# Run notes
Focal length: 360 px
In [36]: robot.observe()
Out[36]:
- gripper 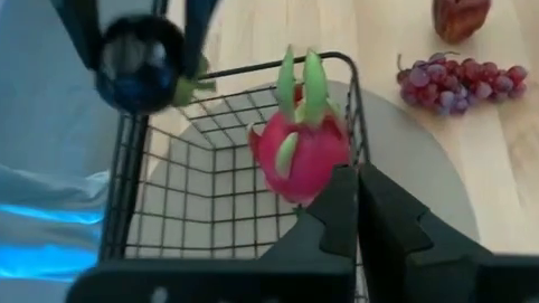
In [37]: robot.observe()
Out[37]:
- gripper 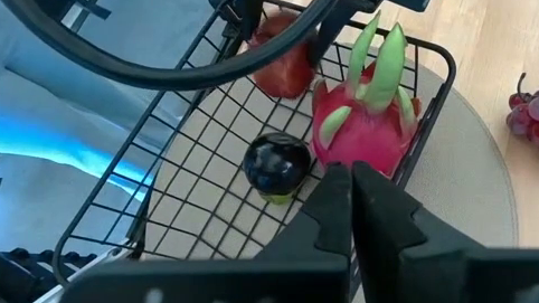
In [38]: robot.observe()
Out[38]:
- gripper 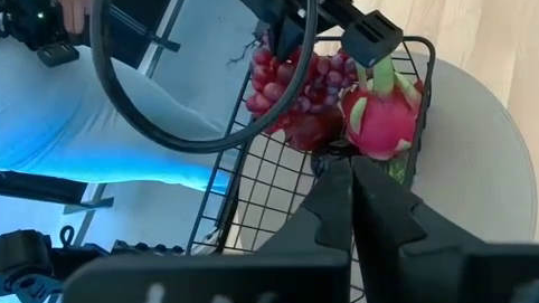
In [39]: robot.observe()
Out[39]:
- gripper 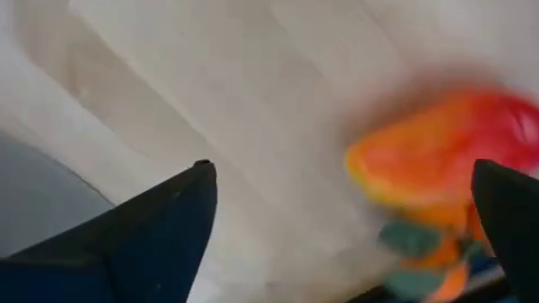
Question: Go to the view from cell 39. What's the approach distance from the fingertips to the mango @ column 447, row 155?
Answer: 9.9 cm

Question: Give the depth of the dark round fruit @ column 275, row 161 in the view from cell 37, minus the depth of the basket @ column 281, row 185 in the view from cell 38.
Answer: -17.8 cm

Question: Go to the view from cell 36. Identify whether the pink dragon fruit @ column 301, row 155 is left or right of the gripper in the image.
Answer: Left

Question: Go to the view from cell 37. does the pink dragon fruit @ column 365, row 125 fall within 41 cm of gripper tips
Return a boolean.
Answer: True

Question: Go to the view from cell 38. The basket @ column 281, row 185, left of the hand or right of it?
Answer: Left

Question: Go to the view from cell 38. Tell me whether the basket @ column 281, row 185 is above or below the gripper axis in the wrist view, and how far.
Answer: Down by 21.3 cm

